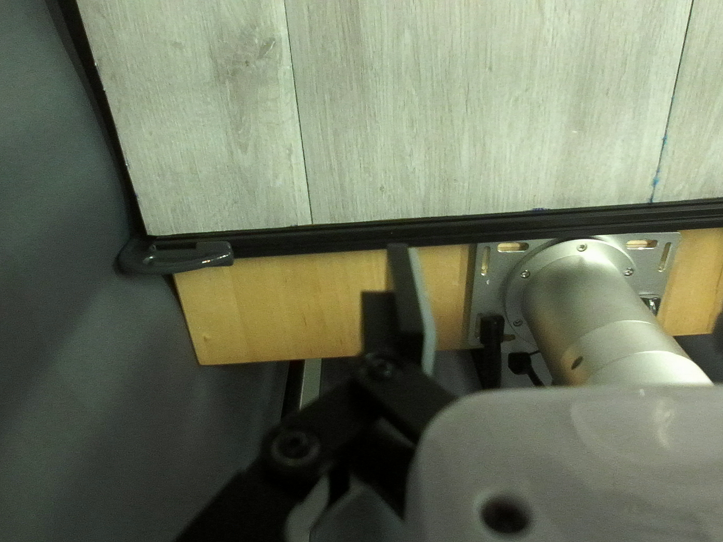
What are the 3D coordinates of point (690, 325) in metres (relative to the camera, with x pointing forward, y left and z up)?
(0.555, -0.333, -0.055)

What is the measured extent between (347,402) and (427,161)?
0.390 m

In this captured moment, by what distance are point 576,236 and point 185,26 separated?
0.379 metres

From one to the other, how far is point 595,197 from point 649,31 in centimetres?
13.8

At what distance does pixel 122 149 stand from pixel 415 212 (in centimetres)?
26.3

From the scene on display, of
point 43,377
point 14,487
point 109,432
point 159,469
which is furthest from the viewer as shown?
point 159,469

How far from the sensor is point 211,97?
1.448ft

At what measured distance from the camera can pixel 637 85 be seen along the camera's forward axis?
44.0 cm

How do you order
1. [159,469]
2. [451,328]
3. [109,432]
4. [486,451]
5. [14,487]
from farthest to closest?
[451,328] > [159,469] > [109,432] > [14,487] > [486,451]

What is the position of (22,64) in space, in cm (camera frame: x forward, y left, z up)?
(38.1, 24.2, 14.8)

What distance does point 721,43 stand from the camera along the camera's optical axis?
42.5 centimetres

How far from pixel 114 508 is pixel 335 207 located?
302mm

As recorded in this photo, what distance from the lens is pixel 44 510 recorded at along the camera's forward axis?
0.343 meters

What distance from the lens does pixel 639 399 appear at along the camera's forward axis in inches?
3.16

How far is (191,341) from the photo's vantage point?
566 millimetres

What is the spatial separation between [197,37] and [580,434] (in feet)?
1.411

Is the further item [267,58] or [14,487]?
[267,58]

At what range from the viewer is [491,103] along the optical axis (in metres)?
0.446

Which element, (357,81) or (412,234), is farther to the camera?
(412,234)

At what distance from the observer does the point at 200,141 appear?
1.510 feet

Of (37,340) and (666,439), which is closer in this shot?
(666,439)

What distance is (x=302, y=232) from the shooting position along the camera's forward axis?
0.498m

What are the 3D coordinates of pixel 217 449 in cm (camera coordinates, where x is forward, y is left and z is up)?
(58.0, 15.6, -19.2)
